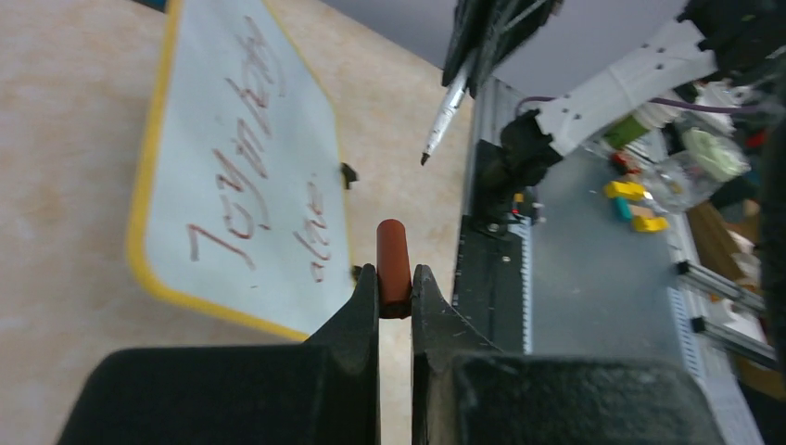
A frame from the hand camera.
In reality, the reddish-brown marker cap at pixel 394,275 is 0.011 meters wide.
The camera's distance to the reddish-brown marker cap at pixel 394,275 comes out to 0.131 meters.
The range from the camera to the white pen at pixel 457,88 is 0.224 meters.
